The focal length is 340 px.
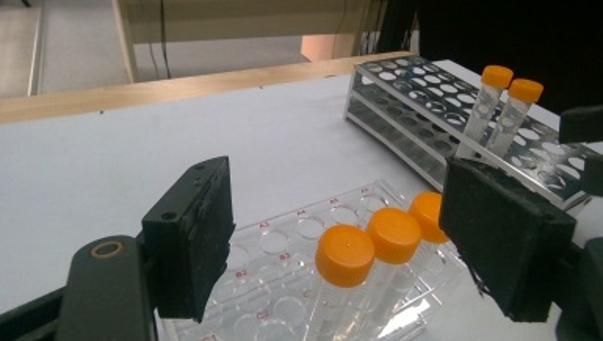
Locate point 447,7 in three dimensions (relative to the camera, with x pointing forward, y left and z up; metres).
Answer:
(1.358, -0.582, 0.654)

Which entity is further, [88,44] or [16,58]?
[88,44]

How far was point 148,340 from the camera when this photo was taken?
0.05 metres

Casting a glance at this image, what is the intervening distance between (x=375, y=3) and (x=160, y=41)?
1109 mm

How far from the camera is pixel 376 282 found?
0.473 feet

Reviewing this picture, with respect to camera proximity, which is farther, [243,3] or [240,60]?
[240,60]

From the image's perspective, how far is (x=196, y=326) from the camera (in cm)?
14.3

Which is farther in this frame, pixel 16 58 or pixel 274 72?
pixel 16 58

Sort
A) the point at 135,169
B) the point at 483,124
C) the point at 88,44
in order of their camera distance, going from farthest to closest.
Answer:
the point at 88,44 > the point at 135,169 > the point at 483,124

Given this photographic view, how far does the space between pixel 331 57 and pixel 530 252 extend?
2.03 m

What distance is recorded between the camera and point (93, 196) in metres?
0.29

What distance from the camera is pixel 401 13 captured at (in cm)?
148.2

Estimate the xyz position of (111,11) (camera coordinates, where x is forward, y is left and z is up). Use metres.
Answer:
(2.850, 1.588, 1.331)

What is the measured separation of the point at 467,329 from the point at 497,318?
0.090 feet

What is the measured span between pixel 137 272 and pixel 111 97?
46.1 centimetres

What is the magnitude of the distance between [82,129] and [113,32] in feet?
8.63

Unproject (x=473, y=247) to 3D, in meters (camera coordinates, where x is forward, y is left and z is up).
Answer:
(0.087, -0.045, -0.020)

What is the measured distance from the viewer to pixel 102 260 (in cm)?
6.4

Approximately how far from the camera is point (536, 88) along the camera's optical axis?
24.5 cm

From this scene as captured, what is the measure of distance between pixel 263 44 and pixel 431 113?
2434 millimetres

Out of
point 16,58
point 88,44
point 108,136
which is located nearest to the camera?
point 108,136

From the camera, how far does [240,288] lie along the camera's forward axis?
0.527 feet

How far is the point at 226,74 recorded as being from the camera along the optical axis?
0.55 meters
